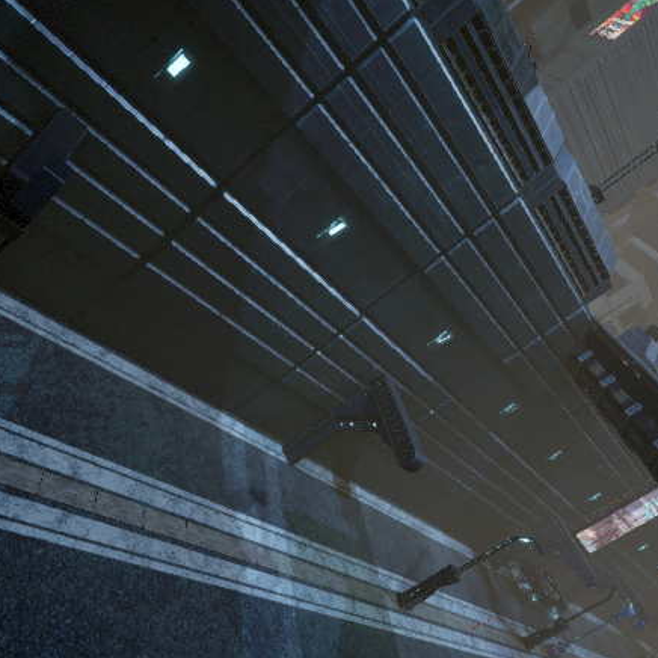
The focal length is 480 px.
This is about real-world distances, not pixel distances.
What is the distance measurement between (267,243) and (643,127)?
2455 centimetres

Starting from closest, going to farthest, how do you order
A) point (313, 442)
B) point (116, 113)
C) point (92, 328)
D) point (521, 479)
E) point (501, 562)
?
1. point (116, 113)
2. point (92, 328)
3. point (313, 442)
4. point (521, 479)
5. point (501, 562)

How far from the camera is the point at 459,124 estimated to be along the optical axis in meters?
12.0

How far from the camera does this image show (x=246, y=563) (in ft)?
45.1

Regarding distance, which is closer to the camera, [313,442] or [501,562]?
[313,442]

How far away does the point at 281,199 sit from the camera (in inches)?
497

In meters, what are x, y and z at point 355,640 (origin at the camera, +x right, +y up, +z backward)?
(0.85, -9.45, -15.35)

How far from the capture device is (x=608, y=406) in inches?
664

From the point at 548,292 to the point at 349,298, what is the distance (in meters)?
7.10

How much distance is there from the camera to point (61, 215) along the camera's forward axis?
1161 cm

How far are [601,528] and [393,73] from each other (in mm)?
31898

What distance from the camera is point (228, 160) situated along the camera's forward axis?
11713mm

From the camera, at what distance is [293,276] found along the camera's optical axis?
1397 cm

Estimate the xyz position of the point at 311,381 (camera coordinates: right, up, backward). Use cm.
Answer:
(-56, -174, -1683)

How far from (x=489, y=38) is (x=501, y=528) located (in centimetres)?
2553

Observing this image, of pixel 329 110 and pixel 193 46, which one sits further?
pixel 329 110

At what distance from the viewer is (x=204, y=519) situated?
13.5 m

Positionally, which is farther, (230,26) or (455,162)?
(455,162)

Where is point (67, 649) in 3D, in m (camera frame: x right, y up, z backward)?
(-4.56, -5.58, -9.12)

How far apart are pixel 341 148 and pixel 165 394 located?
9.07 meters

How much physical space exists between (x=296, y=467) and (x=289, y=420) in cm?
191

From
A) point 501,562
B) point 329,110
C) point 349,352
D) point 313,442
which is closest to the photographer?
point 329,110

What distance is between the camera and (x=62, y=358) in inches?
510
